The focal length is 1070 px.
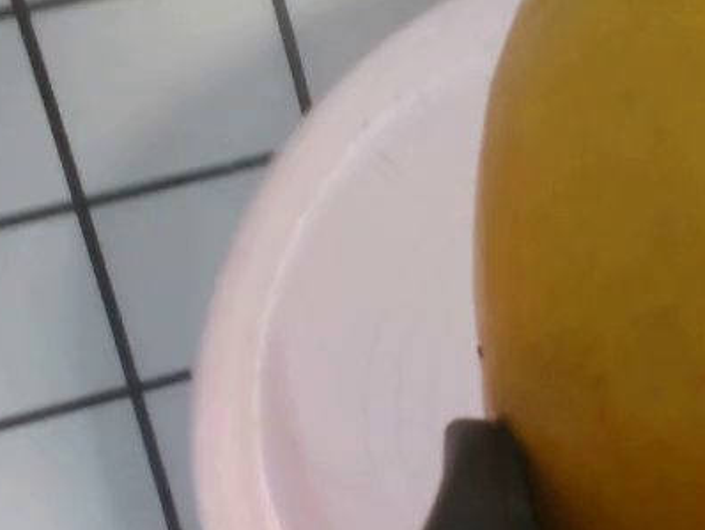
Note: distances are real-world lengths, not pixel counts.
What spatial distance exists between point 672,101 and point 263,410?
163mm

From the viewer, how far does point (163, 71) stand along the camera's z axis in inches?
9.16

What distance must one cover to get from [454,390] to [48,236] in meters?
0.095

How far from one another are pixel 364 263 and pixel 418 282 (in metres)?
0.013

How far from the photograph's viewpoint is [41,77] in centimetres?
23.0

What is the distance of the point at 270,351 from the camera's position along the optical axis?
235 millimetres

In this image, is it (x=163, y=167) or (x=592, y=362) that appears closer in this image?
(x=592, y=362)

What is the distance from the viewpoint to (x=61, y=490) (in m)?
0.237

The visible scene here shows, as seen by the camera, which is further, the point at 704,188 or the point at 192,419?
the point at 192,419

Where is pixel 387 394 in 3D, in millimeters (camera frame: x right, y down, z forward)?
(8, 29, 240)

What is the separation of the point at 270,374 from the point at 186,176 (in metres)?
0.047

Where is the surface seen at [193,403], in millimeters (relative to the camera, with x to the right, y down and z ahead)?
(-33, 29, 222)

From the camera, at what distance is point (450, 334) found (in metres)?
0.241

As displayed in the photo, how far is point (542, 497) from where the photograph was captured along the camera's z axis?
97mm

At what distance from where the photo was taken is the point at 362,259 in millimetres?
237

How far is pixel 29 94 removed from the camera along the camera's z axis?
230mm

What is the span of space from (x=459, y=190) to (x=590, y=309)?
15.0cm

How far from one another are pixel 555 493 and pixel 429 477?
0.150 meters

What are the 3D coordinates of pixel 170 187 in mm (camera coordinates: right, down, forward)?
(-39, -17, 234)

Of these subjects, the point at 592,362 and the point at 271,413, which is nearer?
the point at 592,362

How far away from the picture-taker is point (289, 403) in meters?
0.237
